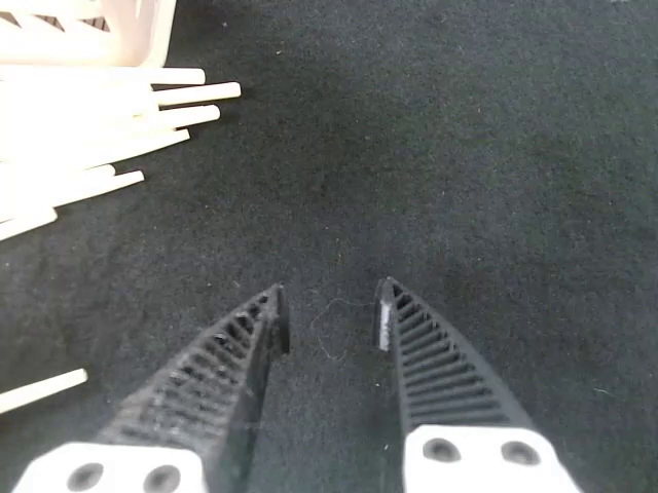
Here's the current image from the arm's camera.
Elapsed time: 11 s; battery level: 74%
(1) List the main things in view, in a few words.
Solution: Pale sticks, pinkish container, gripper fingers, dark surface
(2) From this vantage point, how far off is the point at (148, 37)?
Solution: 19.5 centimetres.
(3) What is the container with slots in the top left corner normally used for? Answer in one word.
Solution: Storage
(4) What's the depth to the point at (166, 324)?
Solution: 17.3 centimetres.
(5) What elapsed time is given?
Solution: The elapsed time is 11 s.
(6) Give me the direct distance from the bare tabletop seen at (495, 155) to the point at (205, 166).
Solution: 12.3 centimetres.
(7) 29 centimetres — is the bare tabletop seen at (495, 155) closer than that to the camera? Write 1 for yes and 0 for no.
Solution: 1
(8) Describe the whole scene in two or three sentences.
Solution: A two-fingered gripper with dark ridged fingers is open over a dark, fabric-like surface. Several pale, thin sticks lie on the left side, with one more apart from the rest lower down. Part of a pale pinkish container with slots shows in the top left corner.
